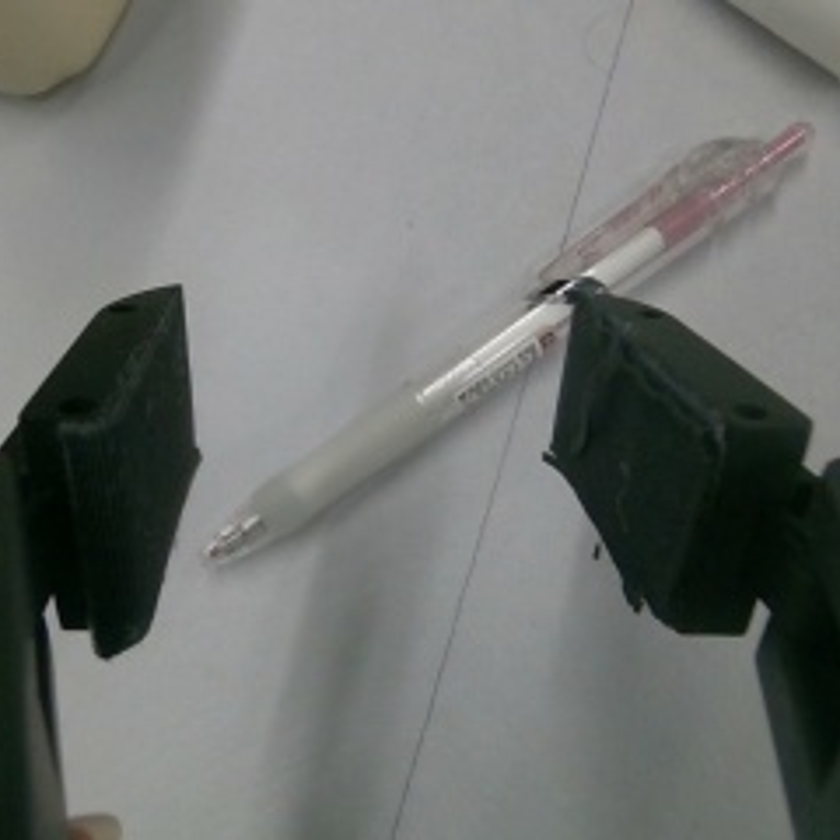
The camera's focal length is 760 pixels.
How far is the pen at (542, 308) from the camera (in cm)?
16.0
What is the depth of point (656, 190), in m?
0.161
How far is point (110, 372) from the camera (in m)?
0.088
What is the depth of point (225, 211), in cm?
17.8
